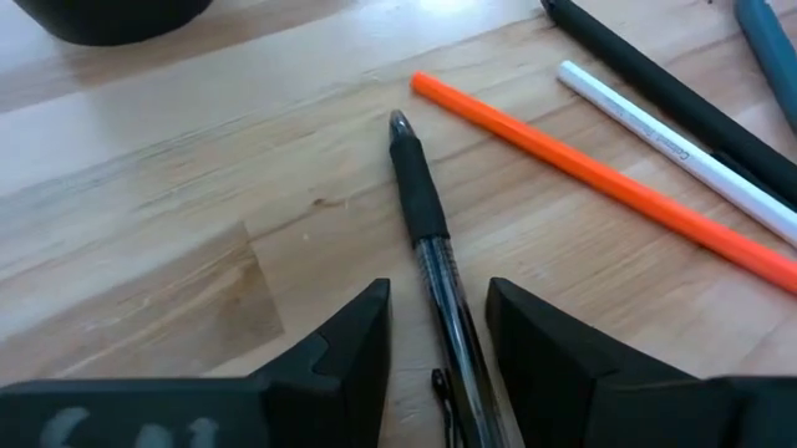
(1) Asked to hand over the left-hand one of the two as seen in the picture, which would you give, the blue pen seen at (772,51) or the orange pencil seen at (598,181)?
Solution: The orange pencil.
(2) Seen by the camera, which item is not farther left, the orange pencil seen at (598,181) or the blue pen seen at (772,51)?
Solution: The blue pen.
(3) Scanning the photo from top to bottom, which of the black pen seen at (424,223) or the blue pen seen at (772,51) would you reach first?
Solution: The blue pen.
